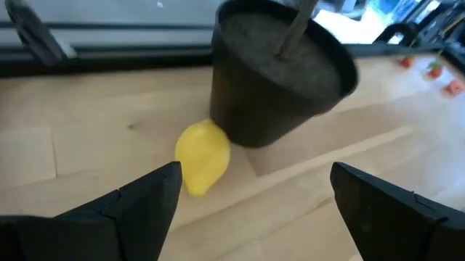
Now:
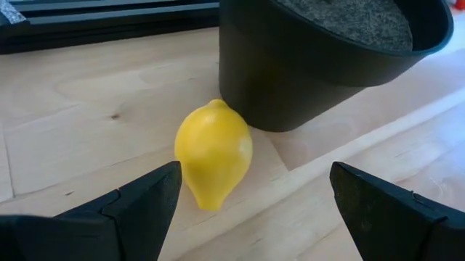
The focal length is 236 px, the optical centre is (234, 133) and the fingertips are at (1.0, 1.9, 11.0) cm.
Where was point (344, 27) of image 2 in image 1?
[293, 78]
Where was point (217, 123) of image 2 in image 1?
[206, 136]
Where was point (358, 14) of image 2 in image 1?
[305, 71]
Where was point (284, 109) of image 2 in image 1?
[255, 129]
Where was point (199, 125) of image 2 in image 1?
[193, 136]
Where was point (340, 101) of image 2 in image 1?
[294, 126]
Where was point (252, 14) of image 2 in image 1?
[233, 67]
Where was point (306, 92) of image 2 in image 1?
[269, 118]
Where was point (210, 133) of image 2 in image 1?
[201, 143]
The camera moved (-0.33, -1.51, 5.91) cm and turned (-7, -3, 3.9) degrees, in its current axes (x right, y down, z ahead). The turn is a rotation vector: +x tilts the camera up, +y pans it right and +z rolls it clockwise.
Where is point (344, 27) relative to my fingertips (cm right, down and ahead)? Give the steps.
In image 1: (293, 78)
Lens distortion: small
With the camera's turn undone = (293, 78) rotated by (7, 3, -3.9) degrees = (304, 41)
Disparity in x = 304 - 344 = -40 px
Pixels from centre = 304 - 234 = 70 px
Depth = (focal length * move right - pixels from centre * move ahead) / disparity = (236 * (-0.33) - 70 * 5.91) / (-40) = (-77.88 - 413.7) / (-40) = -491.58 / (-40) = 12.3 cm
Right of the camera = (x - centre x) * depth / focal length = (344 - 234) * 12.3 / 236 = 5.7 cm
Down from the camera = (y - centre y) * depth / focal length = (27 - 133) * 12.3 / 236 = -5.5 cm
From the fingertips = (right, down, depth) - fingertips = (5.7, -5.5, 12.3) - (1.0, 1.9, 11.0) = (4.7, -7.4, 1.3) cm
Would the fingertips close on that exact spot? no
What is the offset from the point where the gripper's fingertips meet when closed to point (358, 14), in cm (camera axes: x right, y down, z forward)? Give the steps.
In image 1: (305, 71)
Lens distortion: small
With the camera's turn undone = (305, 71) rotated by (7, 3, -3.9) degrees = (316, 32)
Disparity in x = 316 - 358 = -42 px
Pixels from centre = 316 - 234 = 82 px
Depth = (focal length * move right - pixels from centre * move ahead) / disparity = (236 * (-0.33) - 82 * 5.91) / (-42) = (-77.88 - 484.62) / (-42) = -562.5 / (-42) = 13.4 cm
Right of the camera = (x - centre x) * depth / focal length = (358 - 234) * 13.4 / 236 = 7.0 cm
Down from the camera = (y - centre y) * depth / focal length = (14 - 133) * 13.4 / 236 = -6.8 cm
From the fingertips = (right, down, depth) - fingertips = (7.0, -6.8, 13.4) - (1.0, 1.9, 11.0) = (6.0, -8.7, 2.4) cm
Would the fingertips close on that exact spot? no
